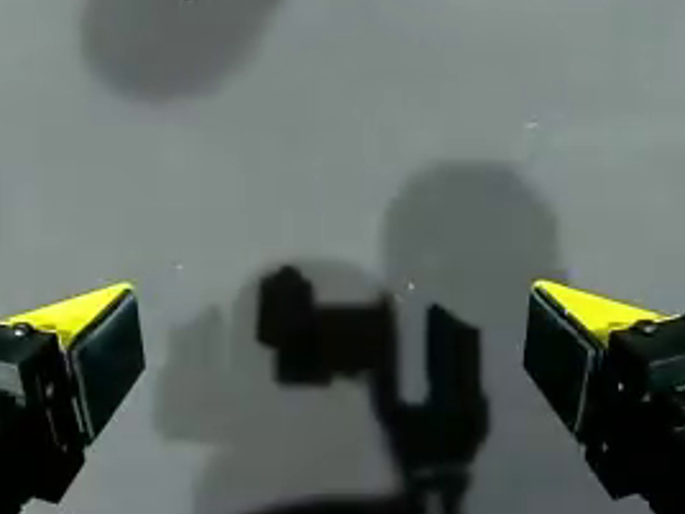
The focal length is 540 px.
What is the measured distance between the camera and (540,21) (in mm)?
227

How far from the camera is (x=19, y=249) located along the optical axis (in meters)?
0.236

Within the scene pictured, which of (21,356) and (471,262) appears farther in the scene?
(471,262)

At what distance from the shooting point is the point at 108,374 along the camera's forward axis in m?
0.104

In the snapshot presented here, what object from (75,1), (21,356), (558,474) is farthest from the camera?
(75,1)

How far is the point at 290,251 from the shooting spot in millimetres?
229

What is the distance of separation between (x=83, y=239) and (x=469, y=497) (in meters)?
0.208

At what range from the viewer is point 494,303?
0.733 ft

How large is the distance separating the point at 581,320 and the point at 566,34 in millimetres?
183

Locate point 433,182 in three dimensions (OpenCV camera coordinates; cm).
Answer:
(3.9, -3.1, 22.7)

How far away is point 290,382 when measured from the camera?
0.743 feet

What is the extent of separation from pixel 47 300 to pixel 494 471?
8.47 inches

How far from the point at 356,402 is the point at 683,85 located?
0.214 meters

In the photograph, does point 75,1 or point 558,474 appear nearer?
point 558,474

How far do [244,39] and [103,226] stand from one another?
4.35 inches

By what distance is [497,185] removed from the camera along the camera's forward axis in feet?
0.740

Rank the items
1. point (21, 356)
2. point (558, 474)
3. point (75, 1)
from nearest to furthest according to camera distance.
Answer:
1. point (21, 356)
2. point (558, 474)
3. point (75, 1)

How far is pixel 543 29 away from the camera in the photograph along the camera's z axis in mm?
227

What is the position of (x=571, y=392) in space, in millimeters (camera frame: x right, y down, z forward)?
(44, 29, 100)

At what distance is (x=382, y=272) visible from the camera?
0.227 metres

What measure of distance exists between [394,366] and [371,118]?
10.7cm

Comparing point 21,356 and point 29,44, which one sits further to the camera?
point 29,44

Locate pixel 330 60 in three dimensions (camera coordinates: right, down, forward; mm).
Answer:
(-5, -88, 232)
